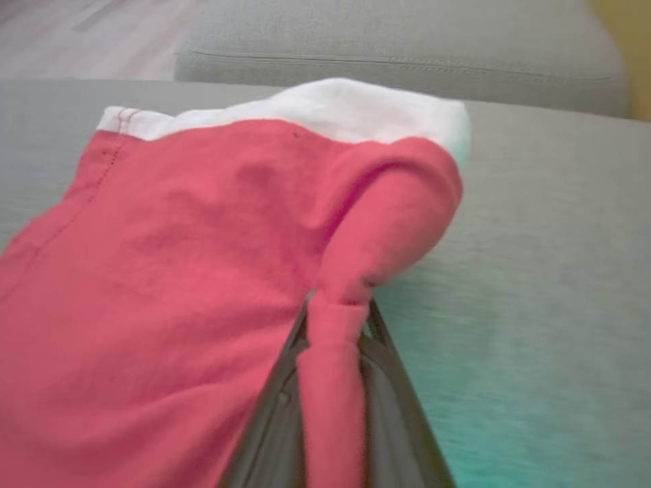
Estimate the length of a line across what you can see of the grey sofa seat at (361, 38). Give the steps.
Actual span: about 52.4 cm
Endpoints: (191, 24), (620, 60)
Apparent span = sqrt((620 - 191)^2 + (60 - 24)^2) = 431 px
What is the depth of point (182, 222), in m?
0.113
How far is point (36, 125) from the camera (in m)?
0.223
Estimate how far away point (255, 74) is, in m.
0.385
